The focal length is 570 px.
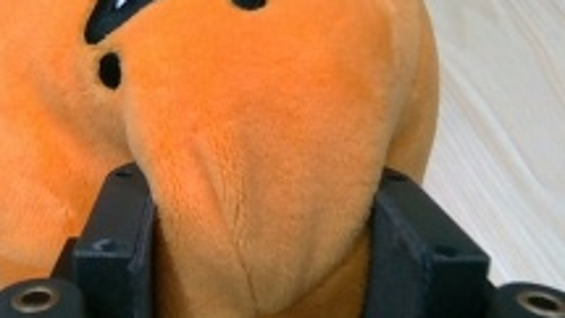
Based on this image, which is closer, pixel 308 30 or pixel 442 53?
pixel 308 30

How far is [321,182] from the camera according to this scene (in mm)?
85

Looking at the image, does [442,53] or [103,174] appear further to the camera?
[442,53]

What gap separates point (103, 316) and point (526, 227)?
0.550 ft

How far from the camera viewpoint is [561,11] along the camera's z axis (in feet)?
0.896

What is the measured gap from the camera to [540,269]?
0.633 ft

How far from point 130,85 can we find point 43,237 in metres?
0.029

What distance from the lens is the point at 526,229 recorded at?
202 millimetres

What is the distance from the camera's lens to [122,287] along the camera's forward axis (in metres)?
0.068

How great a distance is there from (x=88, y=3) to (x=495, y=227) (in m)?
0.158

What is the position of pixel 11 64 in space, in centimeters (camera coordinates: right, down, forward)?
(-4.4, -1.6, 8.8)

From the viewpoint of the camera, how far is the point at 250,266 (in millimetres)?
81

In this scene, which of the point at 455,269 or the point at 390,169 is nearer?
the point at 455,269

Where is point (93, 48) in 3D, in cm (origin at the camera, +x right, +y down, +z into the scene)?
(-3.0, -1.7, 8.6)

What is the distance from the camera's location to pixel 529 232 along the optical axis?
0.659 ft

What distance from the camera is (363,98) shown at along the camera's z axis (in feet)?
0.293

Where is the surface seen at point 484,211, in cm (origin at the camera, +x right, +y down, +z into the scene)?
(6.7, 1.8, 20.4)

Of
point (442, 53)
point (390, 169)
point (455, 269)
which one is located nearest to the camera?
point (455, 269)

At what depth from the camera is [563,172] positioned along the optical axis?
8.57 inches

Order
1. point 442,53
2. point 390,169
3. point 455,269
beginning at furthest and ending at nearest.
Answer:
point 442,53 > point 390,169 > point 455,269

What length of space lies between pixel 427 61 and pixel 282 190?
46 mm
